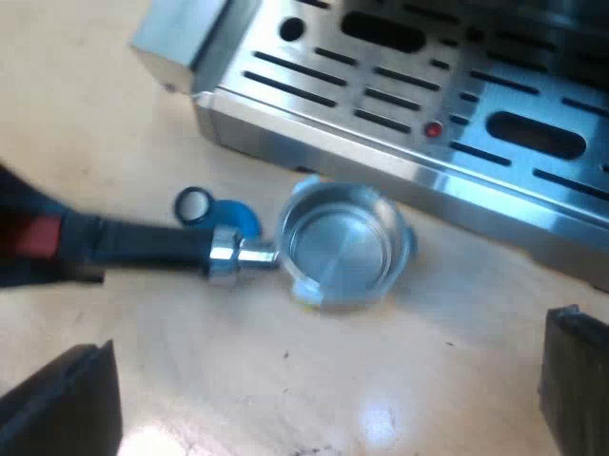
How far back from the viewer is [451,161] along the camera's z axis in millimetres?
332

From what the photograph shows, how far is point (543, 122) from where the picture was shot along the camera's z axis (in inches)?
12.99

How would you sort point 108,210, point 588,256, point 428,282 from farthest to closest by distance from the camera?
point 108,210, point 428,282, point 588,256

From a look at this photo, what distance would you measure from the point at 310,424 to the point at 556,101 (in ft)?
0.783

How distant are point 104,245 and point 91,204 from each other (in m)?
0.165

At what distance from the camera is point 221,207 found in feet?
1.177

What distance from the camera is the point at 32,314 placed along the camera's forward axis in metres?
0.410

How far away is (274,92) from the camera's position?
0.364 m

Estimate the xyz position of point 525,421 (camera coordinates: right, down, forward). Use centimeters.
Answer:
(12.3, 10.6, 33.9)

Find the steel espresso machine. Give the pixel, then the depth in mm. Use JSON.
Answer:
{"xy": [401, 104], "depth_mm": 352}

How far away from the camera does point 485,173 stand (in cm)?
32.7

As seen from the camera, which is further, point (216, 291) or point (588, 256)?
point (216, 291)

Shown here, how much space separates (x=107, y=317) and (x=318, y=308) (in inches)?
5.76

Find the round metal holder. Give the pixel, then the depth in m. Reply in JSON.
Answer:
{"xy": [338, 249], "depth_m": 0.310}

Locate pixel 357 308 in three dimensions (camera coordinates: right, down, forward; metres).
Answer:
(0.029, 0.045, 0.374)

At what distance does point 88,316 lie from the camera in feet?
1.321

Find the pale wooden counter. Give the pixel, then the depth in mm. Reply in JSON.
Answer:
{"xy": [190, 361], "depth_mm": 382}

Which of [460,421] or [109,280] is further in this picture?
[109,280]

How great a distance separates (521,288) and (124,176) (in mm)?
287

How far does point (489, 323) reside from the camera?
1.175 feet
